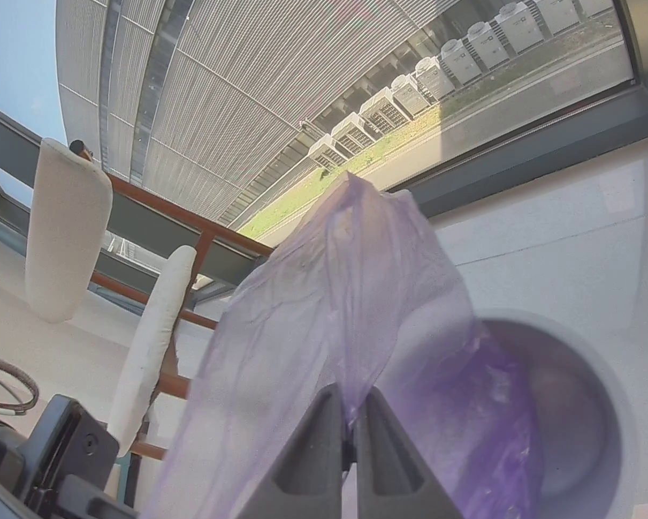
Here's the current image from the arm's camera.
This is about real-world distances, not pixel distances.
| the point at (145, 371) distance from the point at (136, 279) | 208.9 cm |
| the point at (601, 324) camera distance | 25.6 cm |
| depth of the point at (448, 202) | 53.4 cm |
